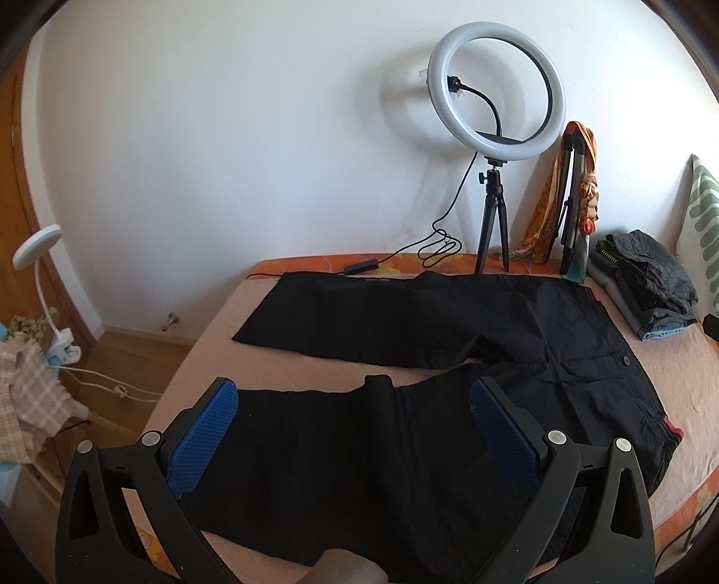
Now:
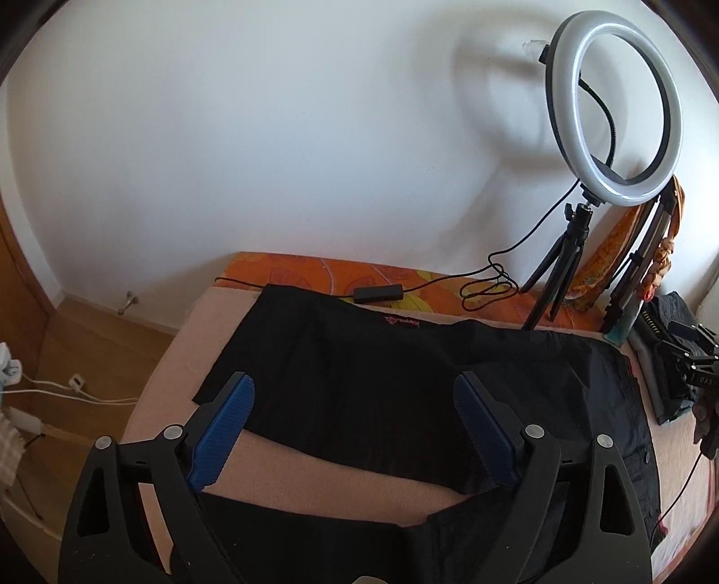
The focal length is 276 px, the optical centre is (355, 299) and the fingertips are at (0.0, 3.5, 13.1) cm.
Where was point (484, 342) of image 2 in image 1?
[436, 282]
